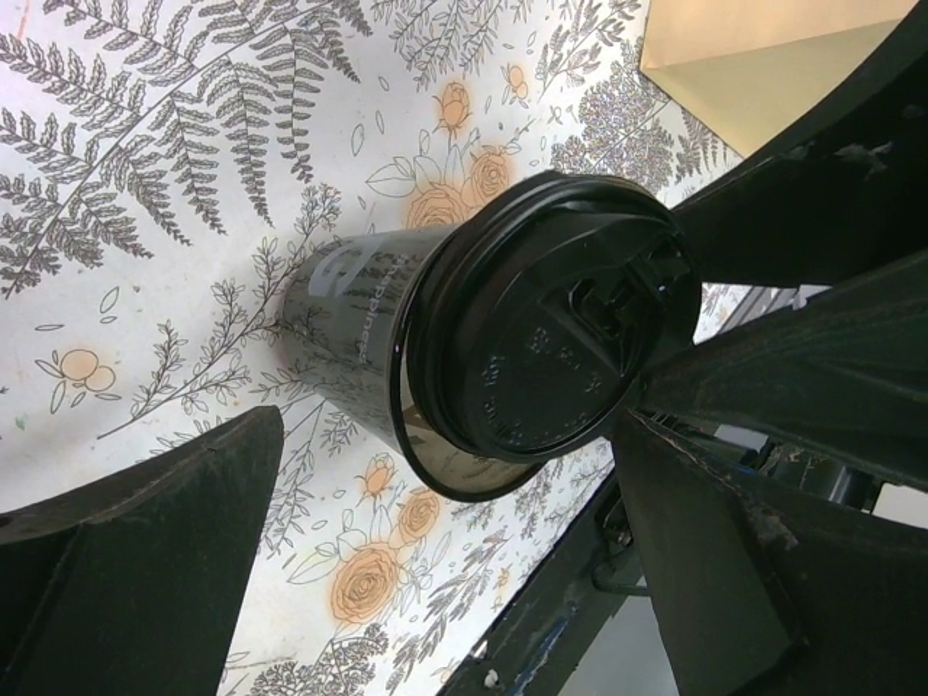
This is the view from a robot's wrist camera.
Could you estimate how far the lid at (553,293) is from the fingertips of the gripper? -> ~4.3 centimetres
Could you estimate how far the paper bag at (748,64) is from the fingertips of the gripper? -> ~29.9 centimetres
